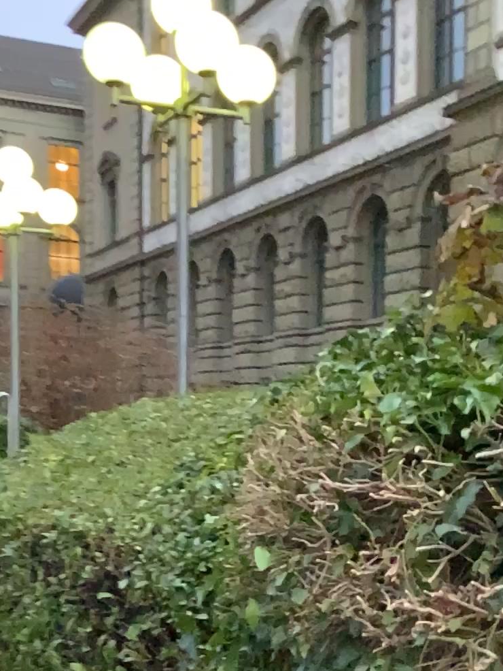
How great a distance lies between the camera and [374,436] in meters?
2.64

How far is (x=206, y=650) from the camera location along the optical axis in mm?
2966

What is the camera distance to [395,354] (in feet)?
9.44

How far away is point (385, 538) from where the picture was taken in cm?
257

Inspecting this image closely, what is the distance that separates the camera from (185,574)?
12.2 feet

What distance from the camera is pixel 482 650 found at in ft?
6.69

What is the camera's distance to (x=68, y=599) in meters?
4.57

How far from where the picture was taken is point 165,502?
14.1 ft
